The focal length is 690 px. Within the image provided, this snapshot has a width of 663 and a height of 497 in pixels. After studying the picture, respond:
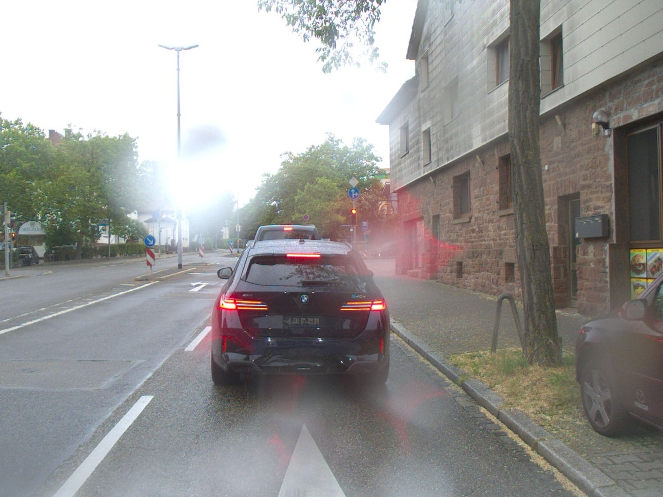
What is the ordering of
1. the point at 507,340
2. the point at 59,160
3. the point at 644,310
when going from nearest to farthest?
the point at 644,310, the point at 507,340, the point at 59,160

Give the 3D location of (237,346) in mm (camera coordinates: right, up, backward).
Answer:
(-900, -889, -6570)

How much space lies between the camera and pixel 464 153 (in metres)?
18.6

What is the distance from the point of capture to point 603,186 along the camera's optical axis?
11.7 metres

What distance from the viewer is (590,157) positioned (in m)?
12.2

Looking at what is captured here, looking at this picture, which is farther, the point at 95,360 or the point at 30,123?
the point at 30,123

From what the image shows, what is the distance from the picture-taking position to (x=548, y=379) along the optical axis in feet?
21.6

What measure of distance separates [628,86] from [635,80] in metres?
0.22

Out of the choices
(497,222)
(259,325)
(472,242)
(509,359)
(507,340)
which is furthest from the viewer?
(472,242)

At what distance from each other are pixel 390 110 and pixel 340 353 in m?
21.3

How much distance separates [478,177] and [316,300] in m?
12.6

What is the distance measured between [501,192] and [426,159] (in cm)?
665

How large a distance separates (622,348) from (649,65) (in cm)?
677

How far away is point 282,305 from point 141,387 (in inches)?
58.6

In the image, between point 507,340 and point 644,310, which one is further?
point 507,340

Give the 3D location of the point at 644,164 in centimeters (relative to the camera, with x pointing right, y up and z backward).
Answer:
(489, 126, -1098)

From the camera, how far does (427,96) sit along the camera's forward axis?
73.7 feet

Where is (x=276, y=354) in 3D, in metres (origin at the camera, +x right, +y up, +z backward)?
(-0.52, -0.95, -6.53)

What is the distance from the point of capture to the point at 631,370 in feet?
16.0

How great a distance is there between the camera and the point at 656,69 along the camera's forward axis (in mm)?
10110

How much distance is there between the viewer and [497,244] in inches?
666

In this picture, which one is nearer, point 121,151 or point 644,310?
point 644,310

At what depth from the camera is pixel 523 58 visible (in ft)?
24.1
